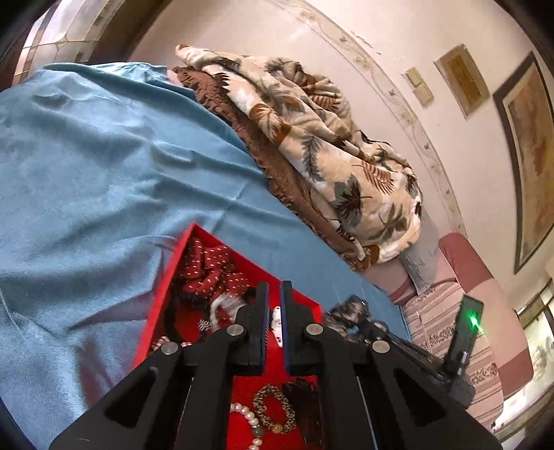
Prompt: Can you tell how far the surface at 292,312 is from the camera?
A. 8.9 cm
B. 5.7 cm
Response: A. 8.9 cm

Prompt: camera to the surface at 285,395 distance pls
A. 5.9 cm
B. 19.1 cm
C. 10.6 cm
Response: B. 19.1 cm

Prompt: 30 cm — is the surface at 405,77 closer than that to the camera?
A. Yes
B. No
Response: B. No

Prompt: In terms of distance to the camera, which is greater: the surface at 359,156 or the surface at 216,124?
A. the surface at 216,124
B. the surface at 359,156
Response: B. the surface at 359,156

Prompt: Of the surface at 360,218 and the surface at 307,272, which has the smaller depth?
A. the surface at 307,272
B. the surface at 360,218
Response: A. the surface at 307,272

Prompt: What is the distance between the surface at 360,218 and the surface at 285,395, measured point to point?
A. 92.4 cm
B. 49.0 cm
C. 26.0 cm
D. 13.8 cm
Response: B. 49.0 cm

